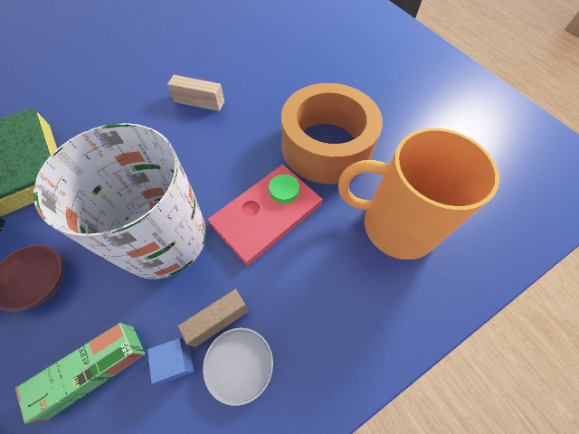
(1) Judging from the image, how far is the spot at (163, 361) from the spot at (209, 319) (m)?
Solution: 0.045 metres
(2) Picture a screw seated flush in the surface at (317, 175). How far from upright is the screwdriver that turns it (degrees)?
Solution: 90°
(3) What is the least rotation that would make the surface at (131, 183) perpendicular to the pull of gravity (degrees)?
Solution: 87°
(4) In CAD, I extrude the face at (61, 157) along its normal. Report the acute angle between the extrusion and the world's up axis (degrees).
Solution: 90°
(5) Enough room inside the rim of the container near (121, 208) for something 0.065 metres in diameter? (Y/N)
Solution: Y
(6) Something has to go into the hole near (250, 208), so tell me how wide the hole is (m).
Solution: 0.019 metres
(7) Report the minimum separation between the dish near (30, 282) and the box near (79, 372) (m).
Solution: 0.061 metres
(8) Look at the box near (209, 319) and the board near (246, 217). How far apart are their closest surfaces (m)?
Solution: 0.030 metres
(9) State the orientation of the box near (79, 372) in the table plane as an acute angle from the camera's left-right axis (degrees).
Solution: 35°
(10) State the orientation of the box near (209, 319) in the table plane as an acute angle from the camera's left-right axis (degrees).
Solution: 34°
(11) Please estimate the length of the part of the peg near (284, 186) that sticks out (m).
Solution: 0.009 metres
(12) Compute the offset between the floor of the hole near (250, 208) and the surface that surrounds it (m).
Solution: 0.005 metres
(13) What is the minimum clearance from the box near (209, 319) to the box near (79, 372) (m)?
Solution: 0.038 metres
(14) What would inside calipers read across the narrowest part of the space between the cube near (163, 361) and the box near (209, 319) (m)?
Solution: 0.003 metres
